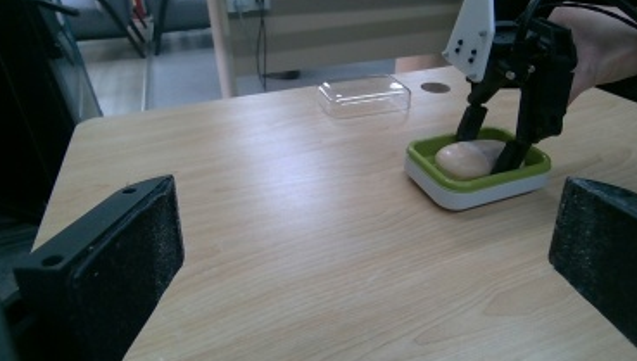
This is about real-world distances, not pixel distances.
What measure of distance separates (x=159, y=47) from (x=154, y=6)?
31.8 cm

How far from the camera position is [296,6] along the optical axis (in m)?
1.542

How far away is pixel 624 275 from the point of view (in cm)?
7.3

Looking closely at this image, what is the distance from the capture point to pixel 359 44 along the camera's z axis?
168.3 cm

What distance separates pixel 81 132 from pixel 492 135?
53.9 centimetres

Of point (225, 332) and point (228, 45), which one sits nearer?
point (225, 332)

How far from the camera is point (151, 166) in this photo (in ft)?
1.465

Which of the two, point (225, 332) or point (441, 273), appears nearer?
point (225, 332)

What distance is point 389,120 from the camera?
1.723 ft

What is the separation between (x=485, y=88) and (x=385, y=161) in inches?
5.18

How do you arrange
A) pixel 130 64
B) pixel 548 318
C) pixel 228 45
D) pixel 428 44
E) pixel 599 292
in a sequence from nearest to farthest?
pixel 599 292 → pixel 548 318 → pixel 228 45 → pixel 428 44 → pixel 130 64

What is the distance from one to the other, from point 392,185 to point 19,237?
1.500m

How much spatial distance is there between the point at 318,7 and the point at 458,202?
56.16 inches

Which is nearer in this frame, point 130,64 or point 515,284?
point 515,284

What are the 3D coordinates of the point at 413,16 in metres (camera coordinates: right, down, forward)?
(0.426, -0.733, 1.665)

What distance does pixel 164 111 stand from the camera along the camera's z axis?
57.4cm

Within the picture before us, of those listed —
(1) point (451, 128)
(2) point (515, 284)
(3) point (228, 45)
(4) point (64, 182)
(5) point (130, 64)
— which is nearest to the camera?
(2) point (515, 284)

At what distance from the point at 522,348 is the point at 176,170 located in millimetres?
380

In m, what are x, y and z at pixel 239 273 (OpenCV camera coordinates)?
(-0.065, 0.077, 0.310)

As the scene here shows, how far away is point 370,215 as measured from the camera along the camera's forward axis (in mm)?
362

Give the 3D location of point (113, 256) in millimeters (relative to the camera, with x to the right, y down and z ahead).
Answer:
(-37, 14, 67)

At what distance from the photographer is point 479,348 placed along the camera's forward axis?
24.8cm

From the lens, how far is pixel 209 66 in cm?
273.2
